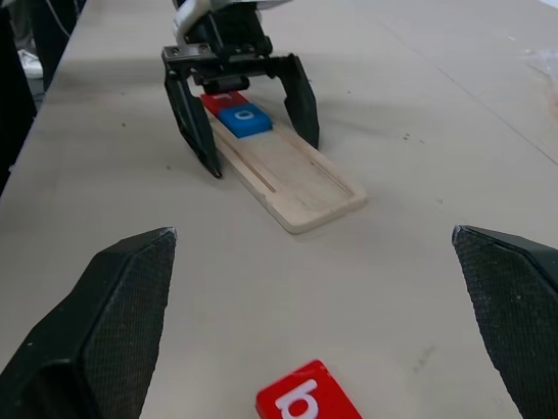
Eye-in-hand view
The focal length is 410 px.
Q1. How far does the point at column 34, row 205 lie from the point of view of this shot in inches? No need to be exact. Reply in plain English.
A1. 9 inches.

Q2. How far does the point at column 489, row 113 lie from the point of view of this shot in inches? No need to be exact. Reply in plain English.
A2. 15 inches.

Q3. How far does the point at column 501, row 129 lie from the point of view of this shot in inches? No need to be exact. Reply in plain English.
A3. 14 inches.

Q4. How far does the point at column 519, row 408 lie from the point of view of this shot in inches? No need to be exact. Reply in plain English.
A4. 3 inches.

Q5. How far does the point at column 237, row 121 lie from the point of view of this shot in inches? No need to be exact. Reply in plain English.
A5. 12 inches.

Q6. How far does the point at column 119, row 133 lie from the point of view of this shot in inches? No need to be exact. Reply in plain English.
A6. 12 inches.

Q7. How far is the point at column 131, row 347 from me, looking through this camera in inches? No need to be exact. Reply in plain English.
A7. Its depth is about 3 inches.

Q8. How far do you reckon the point at column 489, row 113 is from the point at column 34, row 205 in inches? No need to be exact. Reply in plain English.
A8. Approximately 15 inches.

